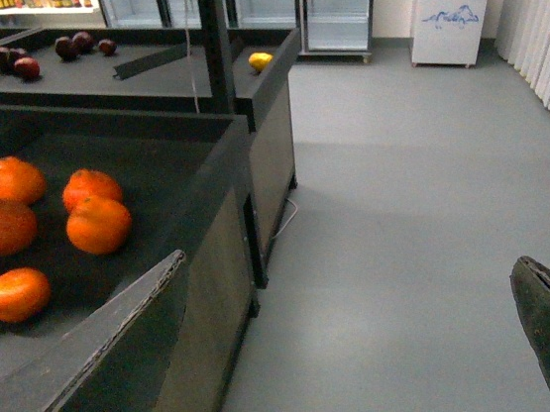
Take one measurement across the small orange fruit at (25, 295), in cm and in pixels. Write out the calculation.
Real size ≈ 6.9 cm
Edges: (25, 267), (25, 319)
Size in pixels = 319 − 267 = 52 px
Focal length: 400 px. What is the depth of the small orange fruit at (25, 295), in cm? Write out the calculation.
Depth = focal length × real size / size in pixels = 400 × 6.9 / 52 = 53.1 cm
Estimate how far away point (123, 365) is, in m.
0.07
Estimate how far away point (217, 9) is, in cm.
81.3
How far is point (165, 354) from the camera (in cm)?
8.7
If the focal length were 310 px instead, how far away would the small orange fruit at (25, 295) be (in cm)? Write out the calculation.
Depth = focal length × real size / size in pixels = 310 × 6.9 / 52 = 41.1 cm
